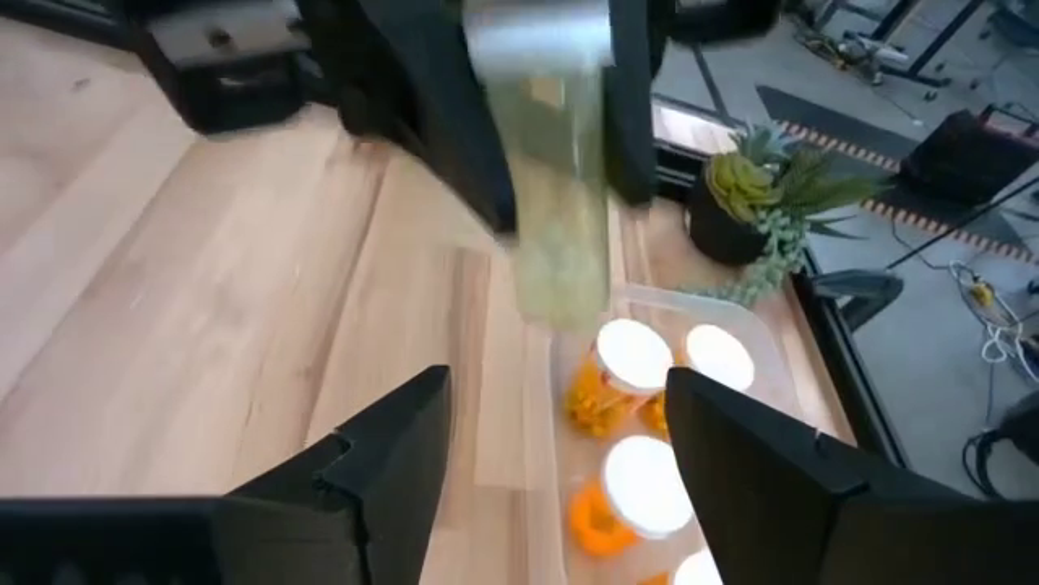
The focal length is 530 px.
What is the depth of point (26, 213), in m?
0.309
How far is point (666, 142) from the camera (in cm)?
54.3
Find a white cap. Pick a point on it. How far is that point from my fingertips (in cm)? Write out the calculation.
Where the fingertips would meet: pixel (566, 385), depth ~ 10.9 cm
White cap: pixel (643, 488), depth ~ 23.9 cm
Ahead = object depth - fingertip depth = 23.9 - 10.9 = 13.0 cm
Right of the fingertips ~ 4.8 cm
Down from the fingertips ~ 6.9 cm
Distance = sqrt(ahead**2 + right**2 + down**2) = sqrt(13.0**2 + 4.8**2 + 6.9**2) = 15.5 cm
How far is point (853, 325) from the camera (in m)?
0.474
